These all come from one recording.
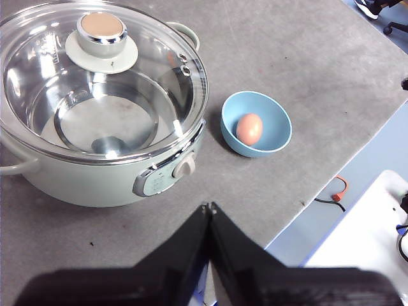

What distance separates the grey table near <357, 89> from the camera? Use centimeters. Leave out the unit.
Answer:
64.6
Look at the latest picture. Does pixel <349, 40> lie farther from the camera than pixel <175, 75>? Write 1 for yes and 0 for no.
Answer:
1
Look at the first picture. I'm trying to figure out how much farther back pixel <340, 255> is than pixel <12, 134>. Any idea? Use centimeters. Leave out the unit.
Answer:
21.4
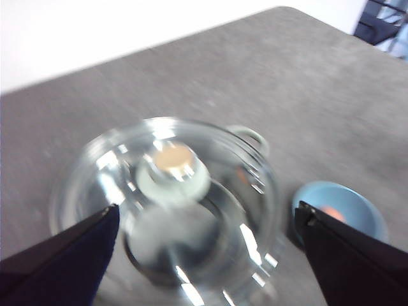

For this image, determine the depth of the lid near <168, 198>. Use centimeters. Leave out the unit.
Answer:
27.9
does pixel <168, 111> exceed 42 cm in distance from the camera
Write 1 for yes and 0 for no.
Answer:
1
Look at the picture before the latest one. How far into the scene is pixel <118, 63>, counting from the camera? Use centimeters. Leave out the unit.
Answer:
29.8
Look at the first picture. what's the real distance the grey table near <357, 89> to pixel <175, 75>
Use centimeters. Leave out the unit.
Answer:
45.3
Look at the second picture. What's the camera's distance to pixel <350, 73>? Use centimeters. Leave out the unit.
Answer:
73.0
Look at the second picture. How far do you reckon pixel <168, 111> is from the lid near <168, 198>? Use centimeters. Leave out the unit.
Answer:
35.3
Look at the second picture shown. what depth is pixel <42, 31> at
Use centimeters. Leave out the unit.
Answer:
59.8
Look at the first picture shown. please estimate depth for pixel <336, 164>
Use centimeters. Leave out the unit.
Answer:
52.3
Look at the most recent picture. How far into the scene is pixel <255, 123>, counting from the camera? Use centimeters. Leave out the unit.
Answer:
59.2
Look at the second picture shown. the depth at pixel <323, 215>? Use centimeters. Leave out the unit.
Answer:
11.5
